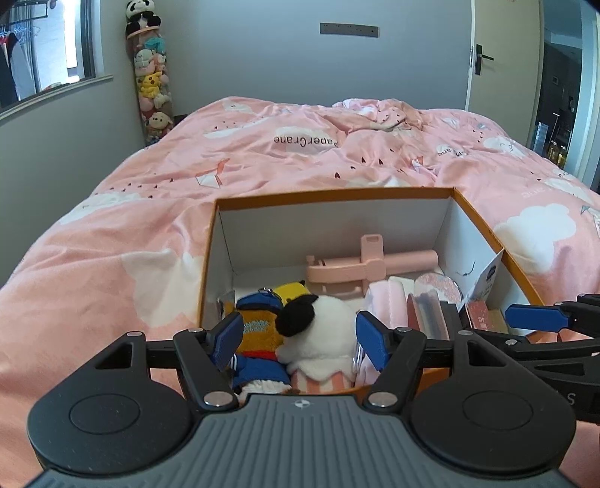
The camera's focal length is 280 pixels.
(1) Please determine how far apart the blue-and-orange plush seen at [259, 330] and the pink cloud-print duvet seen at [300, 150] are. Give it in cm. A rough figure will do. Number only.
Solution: 55
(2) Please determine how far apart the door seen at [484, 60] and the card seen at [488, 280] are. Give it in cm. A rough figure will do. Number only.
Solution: 223
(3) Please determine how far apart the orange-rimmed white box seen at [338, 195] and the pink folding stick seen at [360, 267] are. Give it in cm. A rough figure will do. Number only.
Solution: 9
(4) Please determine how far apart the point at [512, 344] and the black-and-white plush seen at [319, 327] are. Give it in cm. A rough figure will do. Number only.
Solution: 14
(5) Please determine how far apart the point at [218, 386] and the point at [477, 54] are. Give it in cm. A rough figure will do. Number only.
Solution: 240
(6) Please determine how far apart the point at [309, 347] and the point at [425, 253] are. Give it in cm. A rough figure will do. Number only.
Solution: 23
